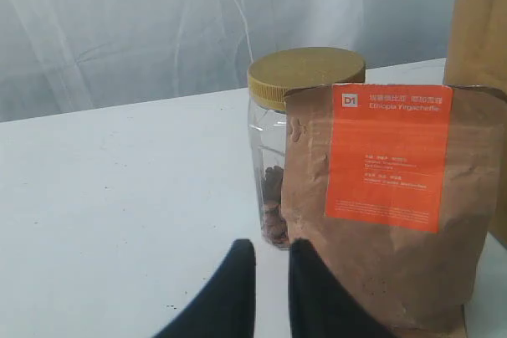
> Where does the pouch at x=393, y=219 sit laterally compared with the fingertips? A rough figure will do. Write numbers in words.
right eight centimetres
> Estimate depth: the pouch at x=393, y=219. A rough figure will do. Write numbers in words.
twenty-five centimetres
